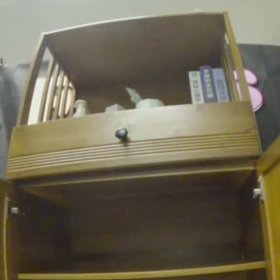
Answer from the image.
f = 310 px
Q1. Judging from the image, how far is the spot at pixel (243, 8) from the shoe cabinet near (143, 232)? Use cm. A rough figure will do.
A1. approximately 257 cm

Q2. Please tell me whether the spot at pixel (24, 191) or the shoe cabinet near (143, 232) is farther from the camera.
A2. the shoe cabinet near (143, 232)

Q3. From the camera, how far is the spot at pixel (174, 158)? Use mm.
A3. approximately 605 mm

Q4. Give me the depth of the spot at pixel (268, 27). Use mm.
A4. approximately 2726 mm

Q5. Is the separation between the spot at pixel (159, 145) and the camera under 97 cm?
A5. yes

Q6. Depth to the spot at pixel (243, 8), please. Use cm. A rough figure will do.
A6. approximately 251 cm

